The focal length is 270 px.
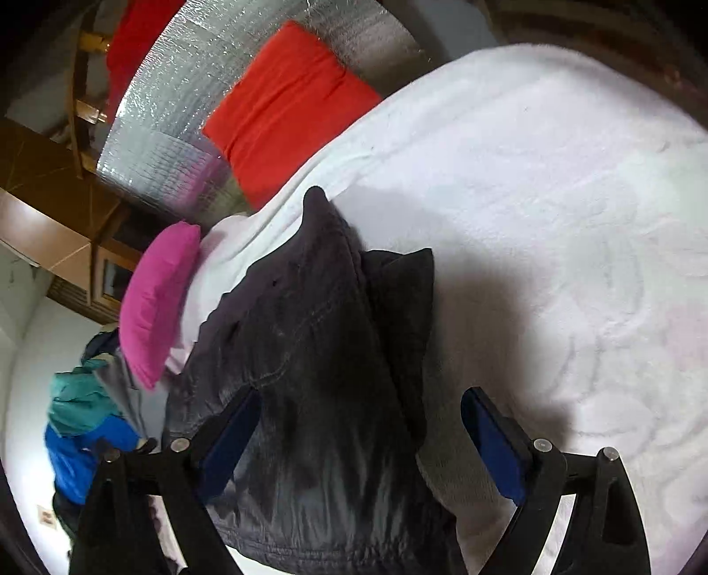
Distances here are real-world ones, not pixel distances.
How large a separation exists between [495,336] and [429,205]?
113 mm

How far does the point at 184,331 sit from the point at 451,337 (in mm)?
617

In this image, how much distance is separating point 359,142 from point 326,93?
8.96 inches

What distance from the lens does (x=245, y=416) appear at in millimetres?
94

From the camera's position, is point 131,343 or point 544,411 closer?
point 544,411

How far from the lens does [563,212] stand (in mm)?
119

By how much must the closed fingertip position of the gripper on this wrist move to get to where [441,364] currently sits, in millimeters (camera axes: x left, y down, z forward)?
(-44, -9, 11)

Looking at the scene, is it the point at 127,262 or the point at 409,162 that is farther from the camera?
the point at 127,262

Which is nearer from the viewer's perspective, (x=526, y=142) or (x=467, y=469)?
(x=467, y=469)

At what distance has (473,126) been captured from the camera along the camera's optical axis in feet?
0.61

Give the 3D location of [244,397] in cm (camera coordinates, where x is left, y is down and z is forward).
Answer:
(4.5, 3.4, 9.8)

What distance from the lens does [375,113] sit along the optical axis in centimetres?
34.1

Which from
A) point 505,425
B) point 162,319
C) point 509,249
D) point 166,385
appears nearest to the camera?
point 505,425

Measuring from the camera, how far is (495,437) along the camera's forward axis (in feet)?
0.25

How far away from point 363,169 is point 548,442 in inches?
12.02

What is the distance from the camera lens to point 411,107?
27.6 centimetres

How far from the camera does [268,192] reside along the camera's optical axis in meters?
0.52

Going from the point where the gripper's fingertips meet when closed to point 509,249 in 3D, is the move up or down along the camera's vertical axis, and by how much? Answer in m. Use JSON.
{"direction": "up", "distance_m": 0.073}

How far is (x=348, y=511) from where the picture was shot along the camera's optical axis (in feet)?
0.31

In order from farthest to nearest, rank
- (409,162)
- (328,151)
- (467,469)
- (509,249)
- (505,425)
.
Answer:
(328,151)
(409,162)
(509,249)
(467,469)
(505,425)

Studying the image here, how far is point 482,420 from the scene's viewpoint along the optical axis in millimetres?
88

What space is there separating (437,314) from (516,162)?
12.7 cm

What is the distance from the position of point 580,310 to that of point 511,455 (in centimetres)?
8.3

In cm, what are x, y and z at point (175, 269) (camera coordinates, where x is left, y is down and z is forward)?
(36.1, -8.7, 44.7)

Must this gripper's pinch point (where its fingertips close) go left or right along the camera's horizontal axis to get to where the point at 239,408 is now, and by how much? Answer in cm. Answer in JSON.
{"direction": "left", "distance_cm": 4.5}

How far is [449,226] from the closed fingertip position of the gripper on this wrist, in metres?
0.12

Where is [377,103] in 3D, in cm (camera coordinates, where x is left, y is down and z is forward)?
(-3.9, -41.4, 42.1)
